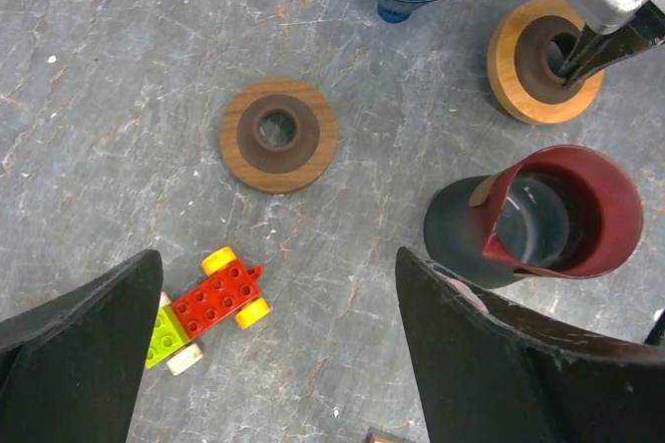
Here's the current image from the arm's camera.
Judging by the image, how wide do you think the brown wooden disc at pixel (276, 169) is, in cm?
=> About 9.9 centimetres.
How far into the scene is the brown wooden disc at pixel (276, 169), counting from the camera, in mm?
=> Its depth is about 357 millimetres.
